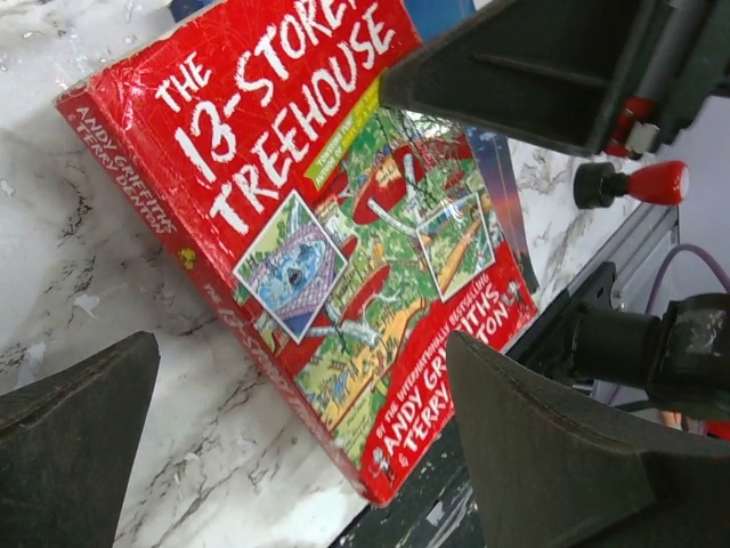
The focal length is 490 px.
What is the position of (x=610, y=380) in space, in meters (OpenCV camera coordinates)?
(0.202, 0.089, 0.424)

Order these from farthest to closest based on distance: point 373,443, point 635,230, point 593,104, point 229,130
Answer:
1. point 635,230
2. point 373,443
3. point 593,104
4. point 229,130

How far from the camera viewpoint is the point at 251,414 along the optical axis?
21.5 cm

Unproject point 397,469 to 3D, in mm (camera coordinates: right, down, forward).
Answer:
(14, 85, 215)

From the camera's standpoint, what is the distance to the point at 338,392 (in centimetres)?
19.2

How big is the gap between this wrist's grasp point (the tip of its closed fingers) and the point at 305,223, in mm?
49

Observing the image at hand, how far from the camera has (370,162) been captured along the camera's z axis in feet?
0.645

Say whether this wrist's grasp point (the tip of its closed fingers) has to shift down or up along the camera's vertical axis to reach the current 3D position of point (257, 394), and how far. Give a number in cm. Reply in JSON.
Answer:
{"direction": "down", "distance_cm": 3.3}

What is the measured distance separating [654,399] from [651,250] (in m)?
0.265

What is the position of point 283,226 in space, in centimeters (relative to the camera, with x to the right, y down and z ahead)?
(-2.9, -1.6, 17.1)

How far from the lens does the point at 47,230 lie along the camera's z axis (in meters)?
0.150

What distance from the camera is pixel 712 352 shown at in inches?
14.15

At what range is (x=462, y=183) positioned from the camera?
0.233 m

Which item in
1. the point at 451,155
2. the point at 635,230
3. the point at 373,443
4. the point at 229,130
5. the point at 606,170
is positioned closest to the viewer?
the point at 229,130

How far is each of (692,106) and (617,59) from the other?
0.027 metres

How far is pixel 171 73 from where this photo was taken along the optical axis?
0.139 metres

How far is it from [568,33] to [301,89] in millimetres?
92

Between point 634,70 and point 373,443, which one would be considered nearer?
point 634,70

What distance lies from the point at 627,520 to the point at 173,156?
135 millimetres

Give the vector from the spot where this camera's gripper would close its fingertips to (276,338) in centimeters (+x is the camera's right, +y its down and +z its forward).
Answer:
(-1.2, 0.2, 2.4)

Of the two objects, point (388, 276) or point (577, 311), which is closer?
point (388, 276)

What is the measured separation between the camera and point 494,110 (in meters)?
0.189

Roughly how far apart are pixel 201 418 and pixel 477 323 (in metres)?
0.136

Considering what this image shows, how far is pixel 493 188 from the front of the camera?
27.9 centimetres

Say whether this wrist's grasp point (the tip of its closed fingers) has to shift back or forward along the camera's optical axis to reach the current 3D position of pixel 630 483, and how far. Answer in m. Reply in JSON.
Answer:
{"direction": "back", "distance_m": 0.084}
